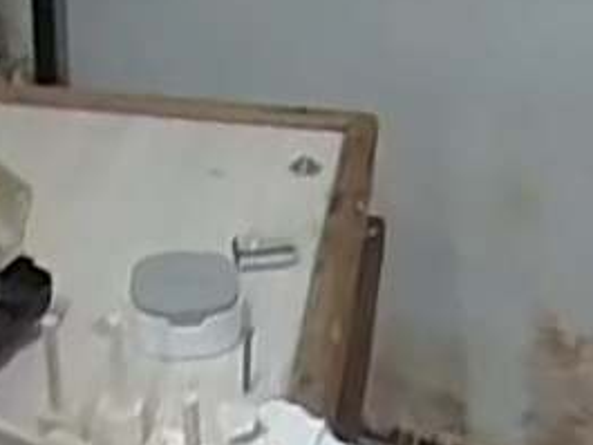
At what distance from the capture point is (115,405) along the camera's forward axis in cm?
59.5

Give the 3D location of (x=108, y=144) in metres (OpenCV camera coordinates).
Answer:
(-0.113, -0.047, 0.840)

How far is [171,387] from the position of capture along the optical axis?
658 millimetres

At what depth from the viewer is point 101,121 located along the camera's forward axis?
34.36 inches

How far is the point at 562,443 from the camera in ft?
5.261

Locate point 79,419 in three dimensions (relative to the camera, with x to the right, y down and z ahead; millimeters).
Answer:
(-93, 84, 591)

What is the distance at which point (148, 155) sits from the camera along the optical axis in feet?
2.771

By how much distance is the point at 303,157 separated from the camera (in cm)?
85.4

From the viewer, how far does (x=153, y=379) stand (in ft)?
2.155

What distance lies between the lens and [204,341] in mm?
657

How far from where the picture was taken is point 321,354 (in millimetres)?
649

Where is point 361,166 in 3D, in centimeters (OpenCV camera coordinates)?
(3.7, -3.2, 82.1)
